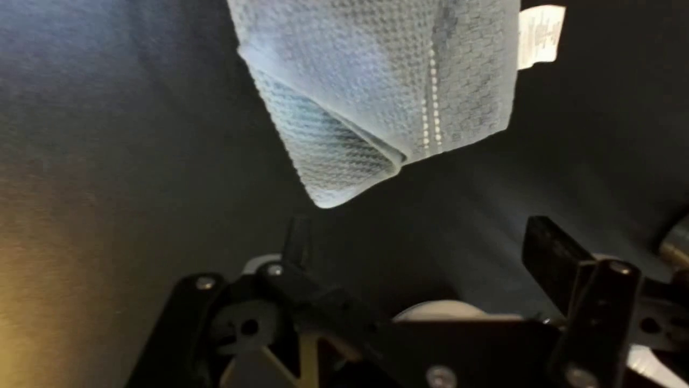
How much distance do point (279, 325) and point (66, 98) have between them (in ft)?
0.532

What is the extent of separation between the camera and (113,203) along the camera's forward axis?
0.226m

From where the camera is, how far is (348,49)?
0.613 ft

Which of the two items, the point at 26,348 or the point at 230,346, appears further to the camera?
the point at 26,348

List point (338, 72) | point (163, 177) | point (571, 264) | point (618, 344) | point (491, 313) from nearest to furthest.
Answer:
point (618, 344)
point (571, 264)
point (338, 72)
point (163, 177)
point (491, 313)

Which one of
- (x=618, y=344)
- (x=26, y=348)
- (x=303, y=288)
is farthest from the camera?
(x=26, y=348)

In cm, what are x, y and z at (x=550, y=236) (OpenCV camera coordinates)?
(7.3, 1.5, 14.1)

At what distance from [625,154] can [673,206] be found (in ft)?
0.391

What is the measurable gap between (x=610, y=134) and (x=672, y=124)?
6.4 cm

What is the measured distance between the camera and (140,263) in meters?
0.251

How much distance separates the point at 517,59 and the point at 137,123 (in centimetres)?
22.4

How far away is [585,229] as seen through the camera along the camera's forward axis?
373mm

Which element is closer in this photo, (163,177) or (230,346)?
(230,346)

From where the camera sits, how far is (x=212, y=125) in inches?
8.63

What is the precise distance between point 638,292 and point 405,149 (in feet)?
0.452

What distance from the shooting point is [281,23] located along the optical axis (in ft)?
0.554

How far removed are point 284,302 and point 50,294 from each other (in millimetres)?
222

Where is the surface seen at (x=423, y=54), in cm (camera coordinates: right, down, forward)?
(4.0, -7.3, 20.5)

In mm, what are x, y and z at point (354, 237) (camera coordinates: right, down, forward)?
(5, 31, 294)

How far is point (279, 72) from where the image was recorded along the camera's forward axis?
0.567 feet

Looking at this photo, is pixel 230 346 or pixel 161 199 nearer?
pixel 230 346

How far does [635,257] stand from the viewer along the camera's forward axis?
1.393 feet

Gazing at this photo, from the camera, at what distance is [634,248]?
416 mm
